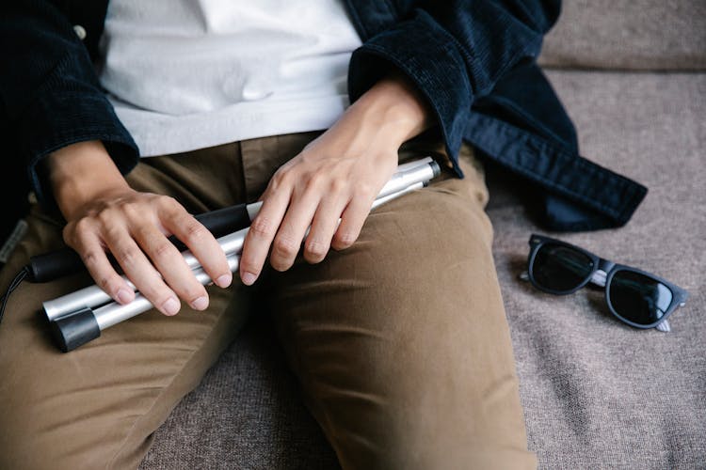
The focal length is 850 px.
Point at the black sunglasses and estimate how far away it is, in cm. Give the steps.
Pixel: (609, 275)
Edge pixels: (530, 253), (682, 305)
Size in pixels = √((682 - 530)² + (305 - 253)²) = 161 px
True size ≈ 14.5 cm
Distance from the camera = focal length · true size / size in pixels = 850 · 14.5 / 161 = 76.6 cm
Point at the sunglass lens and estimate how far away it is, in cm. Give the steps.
Pixel: (639, 297)
Edge pixels: (610, 285), (666, 309)
Size in pixels = √((666 - 610)² + (309 - 285)²) = 61 px
True size ≈ 5.4 cm
Distance from the camera = focal length · true size / size in pixels = 850 · 5.4 / 61 = 75.2 cm
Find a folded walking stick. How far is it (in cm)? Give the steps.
Pixel: (105, 312)
Edge pixels: (52, 329), (436, 163)
Size in pixels = √((436 - 52)² + (329 - 163)²) = 418 px
True size ≈ 30.7 cm
Distance from the camera = focal length · true size / size in pixels = 850 · 30.7 / 418 = 62.4 cm
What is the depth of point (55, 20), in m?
0.73
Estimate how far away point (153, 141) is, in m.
0.73
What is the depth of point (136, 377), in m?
0.64
